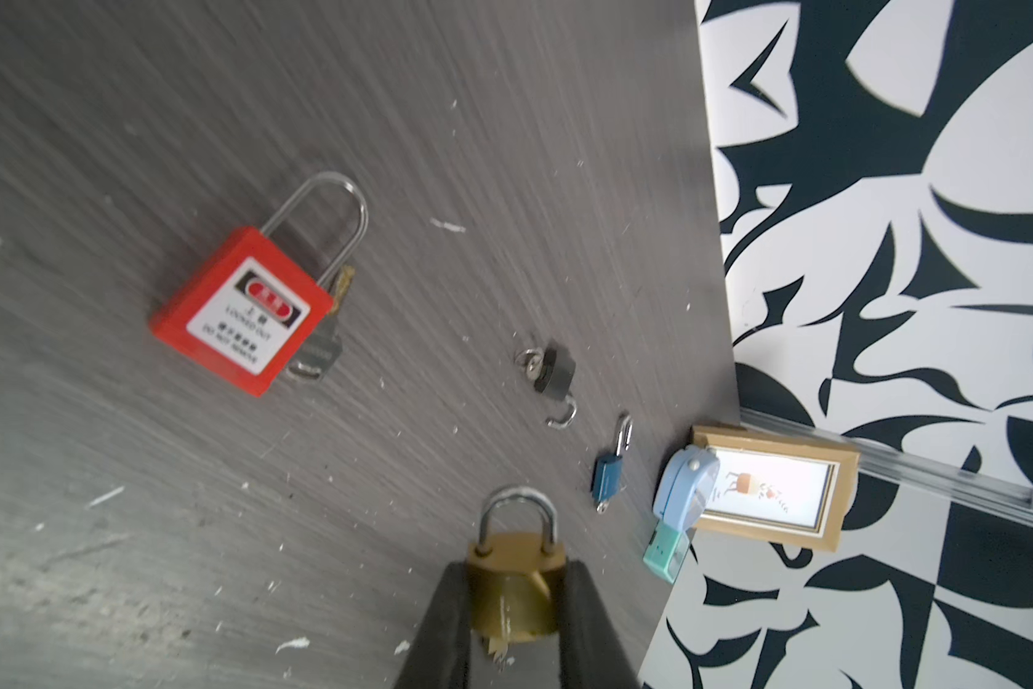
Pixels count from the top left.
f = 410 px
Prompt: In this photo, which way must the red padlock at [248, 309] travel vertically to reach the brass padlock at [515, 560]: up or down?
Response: Down.

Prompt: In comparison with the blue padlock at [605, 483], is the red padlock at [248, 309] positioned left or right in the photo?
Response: Left.

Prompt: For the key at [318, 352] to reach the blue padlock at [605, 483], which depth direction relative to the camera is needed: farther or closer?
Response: Farther.

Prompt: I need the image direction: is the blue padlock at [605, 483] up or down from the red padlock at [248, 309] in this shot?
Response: Down.

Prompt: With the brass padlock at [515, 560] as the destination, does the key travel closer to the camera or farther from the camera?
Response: Closer.

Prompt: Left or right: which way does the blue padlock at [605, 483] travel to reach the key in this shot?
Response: Left.

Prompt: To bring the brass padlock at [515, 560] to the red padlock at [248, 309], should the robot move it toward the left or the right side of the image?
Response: Left.

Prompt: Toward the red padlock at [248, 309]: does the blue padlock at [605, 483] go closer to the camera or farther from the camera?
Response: Closer.

